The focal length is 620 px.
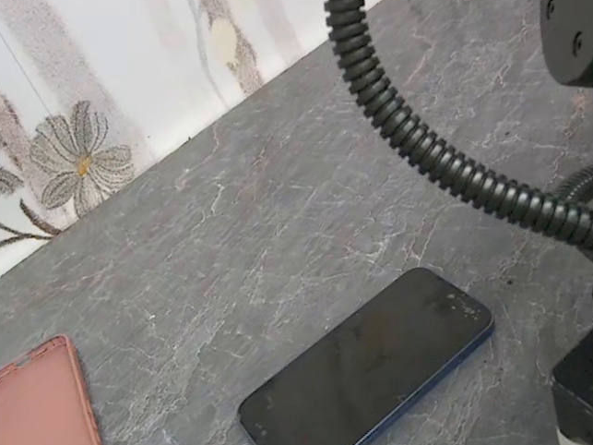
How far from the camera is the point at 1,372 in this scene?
1.509ft

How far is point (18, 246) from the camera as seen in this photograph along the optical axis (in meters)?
0.631

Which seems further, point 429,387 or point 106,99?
point 106,99

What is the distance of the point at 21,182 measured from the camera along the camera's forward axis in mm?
621

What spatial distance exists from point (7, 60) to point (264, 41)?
289 mm

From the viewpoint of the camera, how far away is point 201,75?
28.05 inches

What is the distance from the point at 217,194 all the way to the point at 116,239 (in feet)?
0.319

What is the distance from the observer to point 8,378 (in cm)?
45.7

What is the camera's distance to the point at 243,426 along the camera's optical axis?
14.05 inches

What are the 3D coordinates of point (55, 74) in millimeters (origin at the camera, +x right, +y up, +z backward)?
(-234, 134, -620)

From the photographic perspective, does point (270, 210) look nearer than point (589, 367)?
No

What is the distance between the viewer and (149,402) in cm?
39.6

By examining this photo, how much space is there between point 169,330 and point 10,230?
0.272m

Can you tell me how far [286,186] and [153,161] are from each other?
22.5cm

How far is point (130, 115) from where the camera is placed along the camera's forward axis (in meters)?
0.672

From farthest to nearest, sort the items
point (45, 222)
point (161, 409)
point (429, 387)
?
1. point (45, 222)
2. point (161, 409)
3. point (429, 387)

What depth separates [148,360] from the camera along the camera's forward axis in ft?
1.400

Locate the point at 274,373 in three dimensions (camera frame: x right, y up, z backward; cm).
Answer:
(-1.2, -8.3, -36.3)

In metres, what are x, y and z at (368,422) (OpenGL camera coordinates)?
(0.038, -0.098, -0.319)

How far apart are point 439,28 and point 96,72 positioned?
1.192ft

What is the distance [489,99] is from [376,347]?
268mm

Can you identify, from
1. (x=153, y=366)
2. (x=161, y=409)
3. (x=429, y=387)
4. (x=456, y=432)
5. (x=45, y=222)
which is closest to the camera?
(x=456, y=432)

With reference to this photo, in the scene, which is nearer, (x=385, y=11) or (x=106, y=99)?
(x=106, y=99)
